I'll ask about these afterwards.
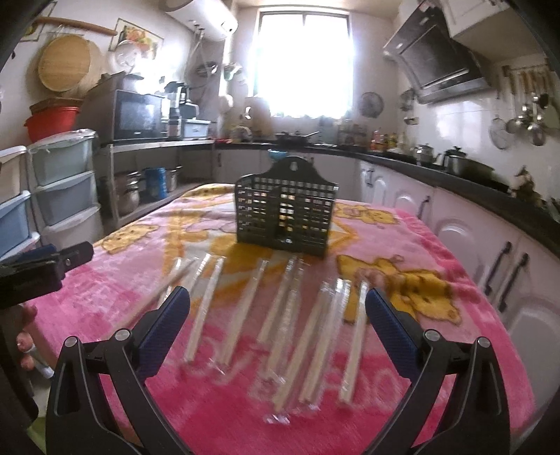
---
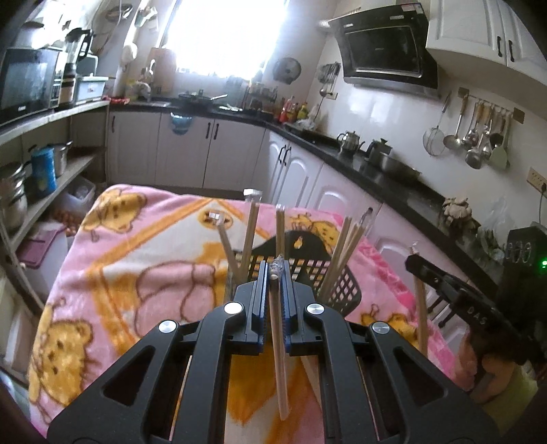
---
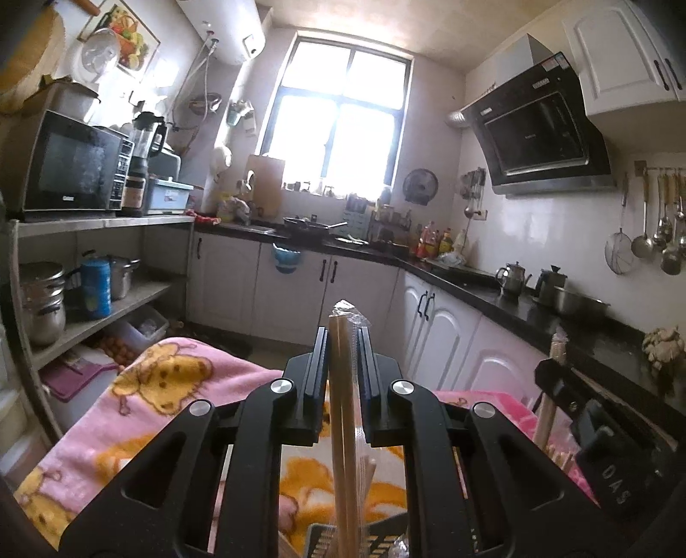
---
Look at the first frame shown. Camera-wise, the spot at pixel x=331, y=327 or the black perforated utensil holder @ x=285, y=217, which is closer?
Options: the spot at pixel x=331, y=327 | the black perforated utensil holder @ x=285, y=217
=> the spot at pixel x=331, y=327
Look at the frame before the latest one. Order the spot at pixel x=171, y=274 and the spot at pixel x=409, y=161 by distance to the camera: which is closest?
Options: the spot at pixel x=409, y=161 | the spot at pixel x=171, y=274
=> the spot at pixel x=171, y=274
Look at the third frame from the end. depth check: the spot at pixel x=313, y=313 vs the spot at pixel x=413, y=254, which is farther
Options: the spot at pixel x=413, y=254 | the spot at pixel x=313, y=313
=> the spot at pixel x=413, y=254
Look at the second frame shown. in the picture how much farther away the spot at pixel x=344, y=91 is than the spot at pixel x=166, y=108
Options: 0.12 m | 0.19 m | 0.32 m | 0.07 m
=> 0.32 m
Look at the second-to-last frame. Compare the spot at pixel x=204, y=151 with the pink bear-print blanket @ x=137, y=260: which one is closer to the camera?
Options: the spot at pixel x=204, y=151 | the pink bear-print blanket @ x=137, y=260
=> the pink bear-print blanket @ x=137, y=260
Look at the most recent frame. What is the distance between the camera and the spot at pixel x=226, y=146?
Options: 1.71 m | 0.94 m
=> 1.71 m
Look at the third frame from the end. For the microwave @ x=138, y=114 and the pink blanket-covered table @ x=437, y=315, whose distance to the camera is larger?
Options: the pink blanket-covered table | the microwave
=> the microwave
